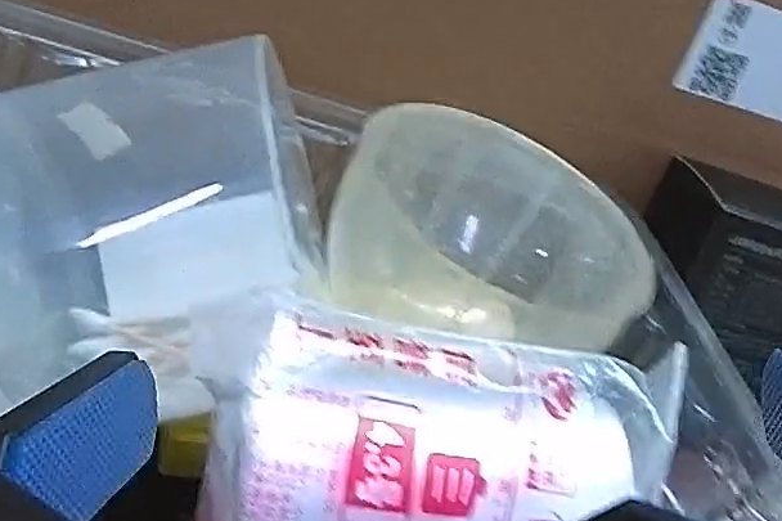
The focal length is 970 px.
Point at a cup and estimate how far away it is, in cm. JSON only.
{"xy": [463, 227], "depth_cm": 22.8}
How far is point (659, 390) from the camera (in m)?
0.236
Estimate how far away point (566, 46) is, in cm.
33.3
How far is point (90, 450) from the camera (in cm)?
11.1
